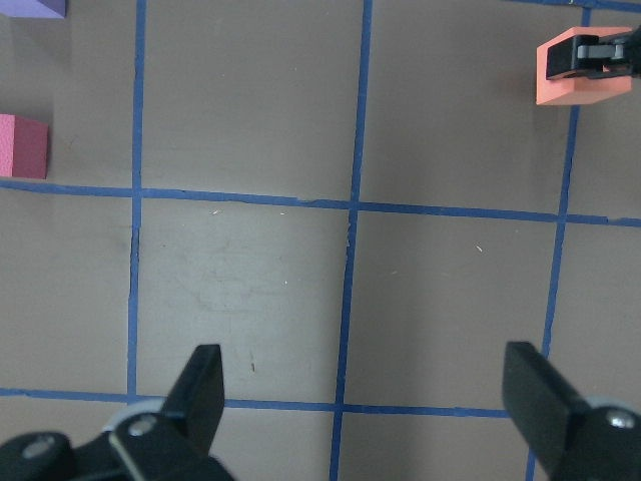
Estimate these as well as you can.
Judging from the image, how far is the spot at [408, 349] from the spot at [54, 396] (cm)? 41.2
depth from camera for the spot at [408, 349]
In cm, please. 54.8
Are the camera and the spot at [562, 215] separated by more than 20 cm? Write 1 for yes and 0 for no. 1
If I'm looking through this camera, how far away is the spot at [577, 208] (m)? 0.538
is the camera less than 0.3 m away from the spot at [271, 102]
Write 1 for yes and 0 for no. 0
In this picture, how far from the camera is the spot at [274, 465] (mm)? 558
